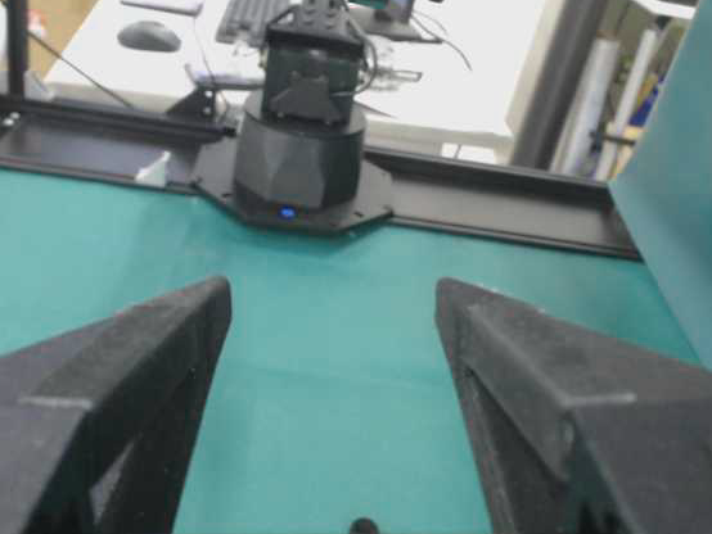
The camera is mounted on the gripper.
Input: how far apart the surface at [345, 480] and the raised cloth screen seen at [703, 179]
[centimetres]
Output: Just about 48 cm.
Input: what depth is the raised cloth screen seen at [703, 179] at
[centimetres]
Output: Maybe 80 cm.
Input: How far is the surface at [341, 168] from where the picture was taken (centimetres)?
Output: About 80 cm.
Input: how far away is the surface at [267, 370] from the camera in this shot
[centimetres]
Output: Its depth is about 62 cm.
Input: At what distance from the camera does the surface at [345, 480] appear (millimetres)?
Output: It's about 539 mm away.
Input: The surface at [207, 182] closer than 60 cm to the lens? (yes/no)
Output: no
